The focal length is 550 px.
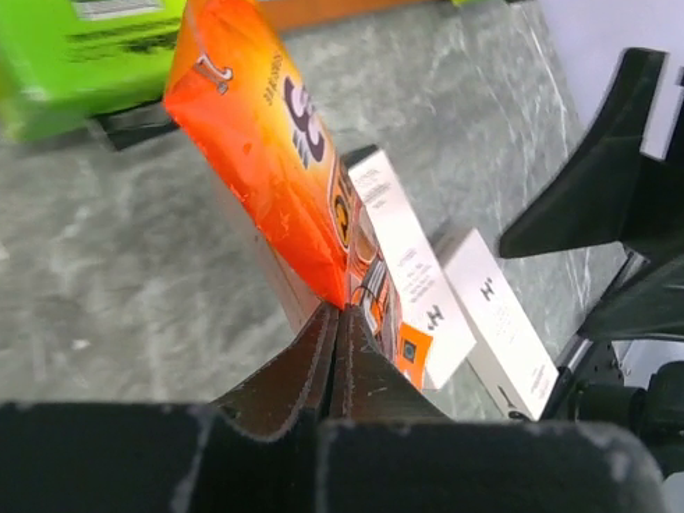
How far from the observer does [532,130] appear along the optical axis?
0.567 metres

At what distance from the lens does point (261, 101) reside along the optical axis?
12.0cm

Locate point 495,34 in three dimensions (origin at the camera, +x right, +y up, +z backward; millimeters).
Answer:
(156, 226, -543)

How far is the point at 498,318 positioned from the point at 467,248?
0.063m

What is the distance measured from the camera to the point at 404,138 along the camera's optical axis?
43.7 cm

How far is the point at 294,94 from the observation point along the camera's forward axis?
5.11 inches

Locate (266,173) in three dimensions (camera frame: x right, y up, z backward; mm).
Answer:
(-16, 18, -120)

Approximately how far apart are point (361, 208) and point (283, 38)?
0.249 meters

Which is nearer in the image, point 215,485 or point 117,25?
point 215,485

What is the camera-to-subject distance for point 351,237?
0.149 meters

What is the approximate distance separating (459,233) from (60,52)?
0.309 meters

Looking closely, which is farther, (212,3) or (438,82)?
(438,82)

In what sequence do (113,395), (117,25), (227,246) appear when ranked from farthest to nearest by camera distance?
1. (227,246)
2. (113,395)
3. (117,25)

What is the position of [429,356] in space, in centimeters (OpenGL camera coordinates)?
(6.1, -6.9, -37.8)

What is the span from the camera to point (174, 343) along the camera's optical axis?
0.302 metres

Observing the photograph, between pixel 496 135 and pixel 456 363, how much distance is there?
241 mm

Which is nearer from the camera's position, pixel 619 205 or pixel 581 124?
pixel 619 205

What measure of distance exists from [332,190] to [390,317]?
0.200ft

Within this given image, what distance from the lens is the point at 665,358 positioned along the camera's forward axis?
0.714m

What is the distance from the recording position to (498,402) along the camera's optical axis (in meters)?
0.466

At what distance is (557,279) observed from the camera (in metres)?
0.563

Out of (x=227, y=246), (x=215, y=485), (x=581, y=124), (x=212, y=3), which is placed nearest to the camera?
(x=215, y=485)

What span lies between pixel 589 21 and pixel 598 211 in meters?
0.460
